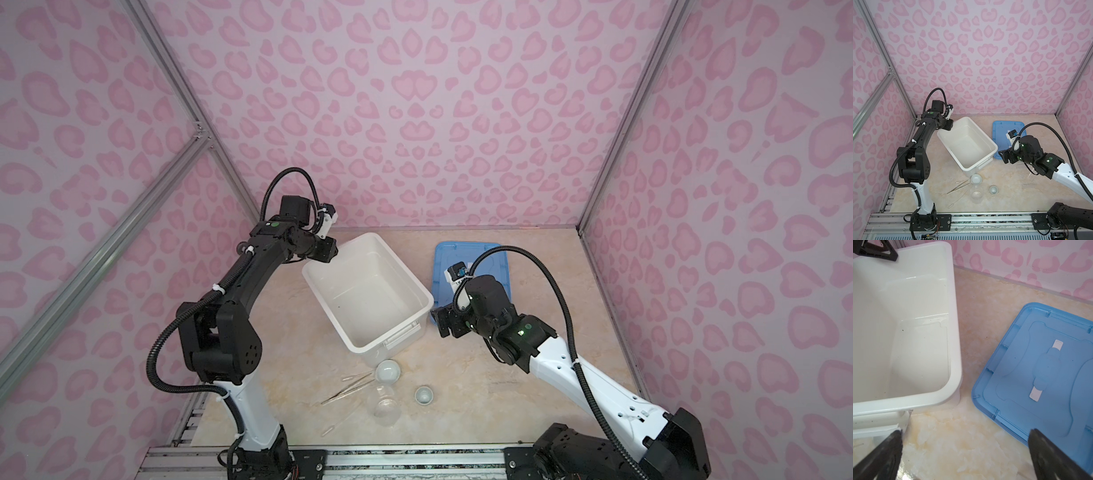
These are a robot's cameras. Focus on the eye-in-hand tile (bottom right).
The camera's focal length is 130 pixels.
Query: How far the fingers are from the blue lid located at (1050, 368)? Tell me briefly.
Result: About 0.300 m from the blue lid located at (1050, 368).
